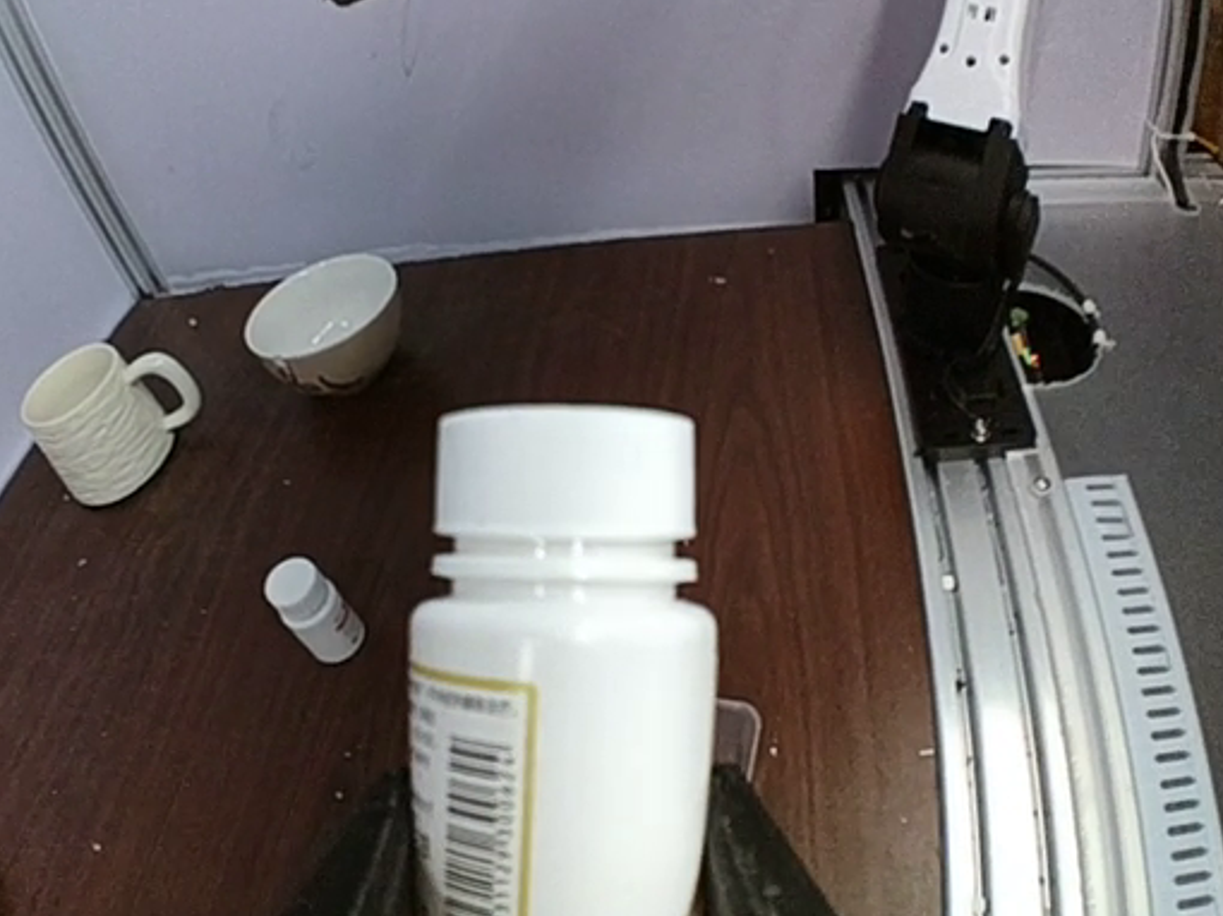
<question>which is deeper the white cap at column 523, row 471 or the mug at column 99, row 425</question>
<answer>The more distant is the mug.</answer>
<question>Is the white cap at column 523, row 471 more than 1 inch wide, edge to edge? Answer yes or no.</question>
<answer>no</answer>
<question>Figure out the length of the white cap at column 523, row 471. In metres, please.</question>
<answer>It comes to about 0.026 metres.</answer>
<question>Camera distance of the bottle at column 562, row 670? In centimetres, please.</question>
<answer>Depth: 6.9 centimetres.</answer>
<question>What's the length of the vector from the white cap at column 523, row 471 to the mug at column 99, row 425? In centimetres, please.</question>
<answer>Close to 54.0 centimetres.</answer>
